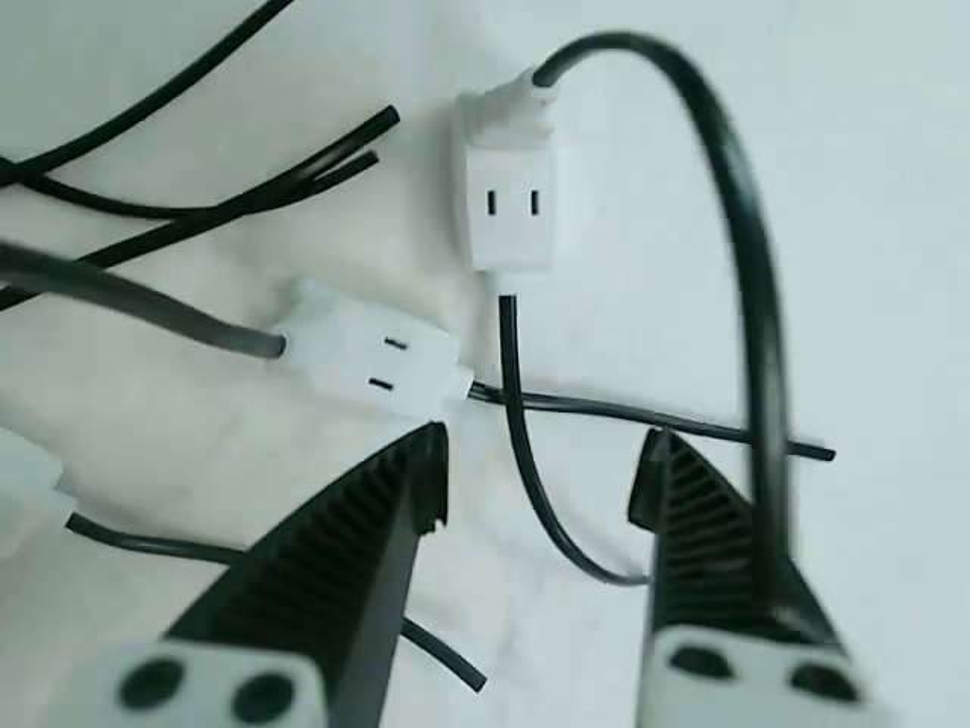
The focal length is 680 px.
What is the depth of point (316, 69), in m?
0.199
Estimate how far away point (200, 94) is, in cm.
19.4
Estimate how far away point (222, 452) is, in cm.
20.6
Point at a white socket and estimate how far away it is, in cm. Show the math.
Pixel: (508, 188)
Opposite edges: (504, 85), (504, 293)
Apparent size = 293 − 85 = 208 px
Actual size ≈ 6.2 cm
Distance from the camera = focal length × actual size ÷ apparent size = 680 × 6.2 ÷ 208 = 20.3 cm
